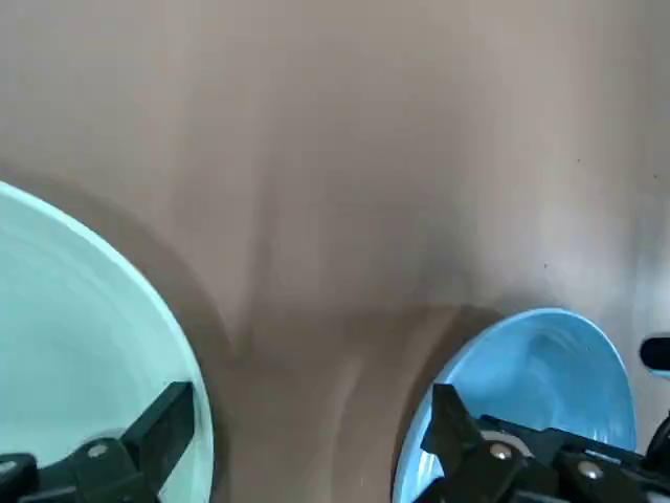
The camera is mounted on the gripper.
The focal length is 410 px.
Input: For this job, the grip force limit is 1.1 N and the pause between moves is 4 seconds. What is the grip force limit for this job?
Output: 1.1 N
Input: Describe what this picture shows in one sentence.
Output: Two round, dish-like items sit on a smooth brownish surface, with black gripper parts reaching in along the bottom edge.
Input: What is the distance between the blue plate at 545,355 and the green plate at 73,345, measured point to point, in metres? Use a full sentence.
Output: A straight line from the blue plate at 545,355 to the green plate at 73,345 would be 0.242 m long.
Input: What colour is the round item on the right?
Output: The round item on the right is blue.
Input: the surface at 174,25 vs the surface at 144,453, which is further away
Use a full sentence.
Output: Seen from the camera, of the surface at 174,25 and the surface at 144,453 the further one is the surface at 174,25.
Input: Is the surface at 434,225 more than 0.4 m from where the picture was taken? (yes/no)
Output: no
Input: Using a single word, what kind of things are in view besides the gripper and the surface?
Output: Dishes
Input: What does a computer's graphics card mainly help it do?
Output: Draw images on the screen
